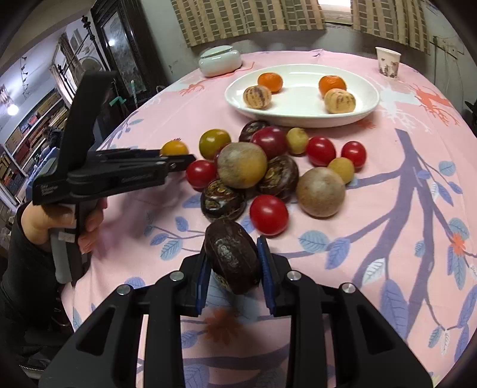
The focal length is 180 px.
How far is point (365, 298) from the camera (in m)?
0.053
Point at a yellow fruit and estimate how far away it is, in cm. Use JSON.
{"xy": [342, 166], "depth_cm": 14.1}
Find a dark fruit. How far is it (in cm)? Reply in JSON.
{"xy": [231, 251], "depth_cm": 9.0}
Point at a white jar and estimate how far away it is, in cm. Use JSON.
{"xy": [221, 59], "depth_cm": 43.5}
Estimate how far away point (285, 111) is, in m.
0.243
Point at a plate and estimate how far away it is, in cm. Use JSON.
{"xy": [298, 105], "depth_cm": 24.5}
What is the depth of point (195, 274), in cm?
8.0
